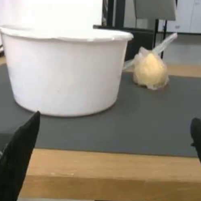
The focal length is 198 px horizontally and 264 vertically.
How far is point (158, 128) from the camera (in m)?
0.30
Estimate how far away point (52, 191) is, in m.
0.21
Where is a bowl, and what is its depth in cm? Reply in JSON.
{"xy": [65, 73], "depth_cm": 27.8}
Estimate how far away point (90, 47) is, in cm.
27.3
